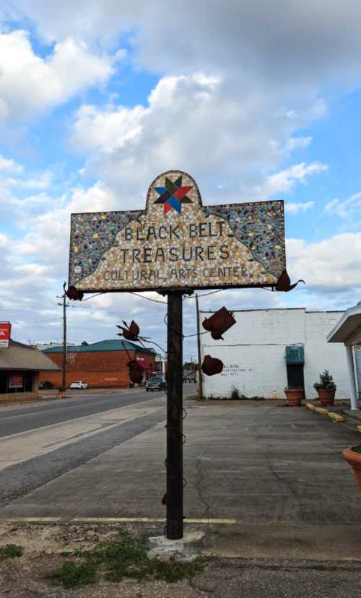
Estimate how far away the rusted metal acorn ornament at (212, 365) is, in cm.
470.7
